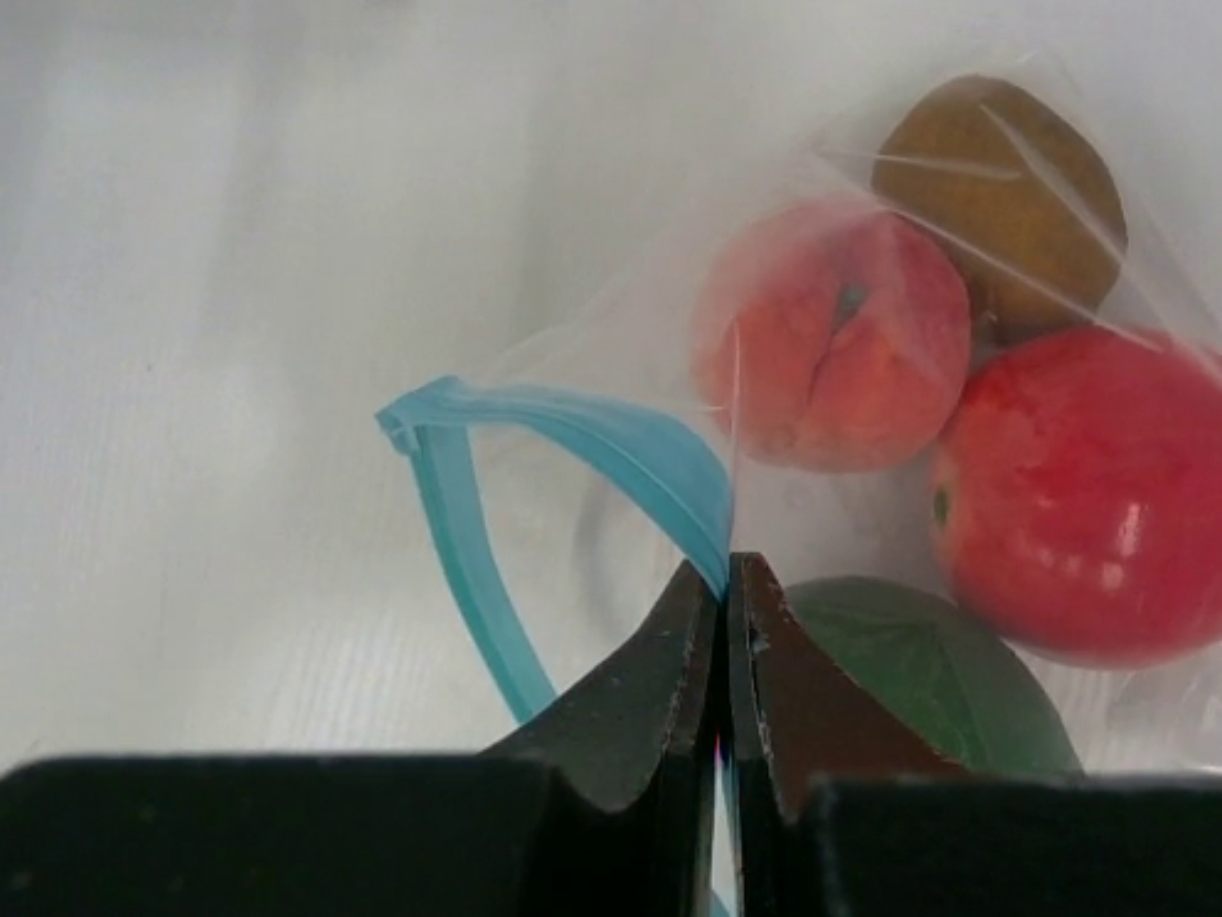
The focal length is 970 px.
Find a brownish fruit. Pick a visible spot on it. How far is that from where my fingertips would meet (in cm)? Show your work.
Where the fingertips would meet: pixel (724, 573), depth ~ 14.9 cm
Brownish fruit: pixel (981, 161), depth ~ 22.0 cm
Forward = object depth - fingertip depth = 22.0 - 14.9 = 7.1 cm
Right of the fingertips ~ 5.7 cm
Down from the fingertips ~ -8.4 cm
Straight-line distance = sqrt(forward**2 + right**2 + down**2) = sqrt(7.1**2 + 5.7**2 + (-8.4)**2) = 12.4 cm
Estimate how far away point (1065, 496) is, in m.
0.193
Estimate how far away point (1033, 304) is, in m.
0.216
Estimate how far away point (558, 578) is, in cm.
29.2
